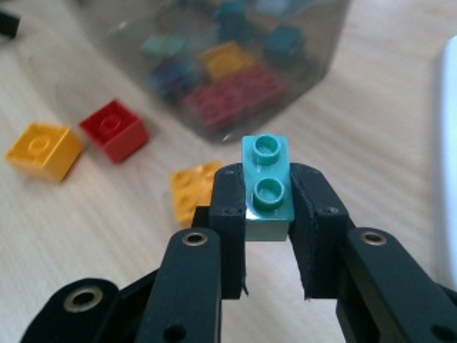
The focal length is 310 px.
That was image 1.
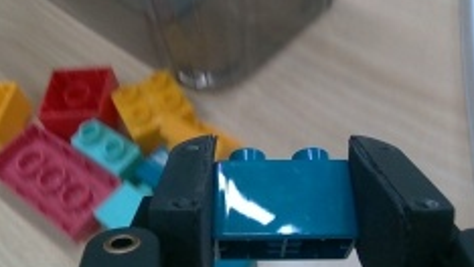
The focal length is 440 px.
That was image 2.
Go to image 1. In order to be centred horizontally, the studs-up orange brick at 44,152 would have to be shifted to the right.
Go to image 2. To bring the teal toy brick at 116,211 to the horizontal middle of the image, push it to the right.
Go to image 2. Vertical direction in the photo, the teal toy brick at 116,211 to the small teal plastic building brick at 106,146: up.
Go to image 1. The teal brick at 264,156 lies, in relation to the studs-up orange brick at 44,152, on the right side of it in the image.
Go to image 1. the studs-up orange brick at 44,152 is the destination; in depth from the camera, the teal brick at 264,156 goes farther
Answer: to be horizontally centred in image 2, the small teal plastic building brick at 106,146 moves right.
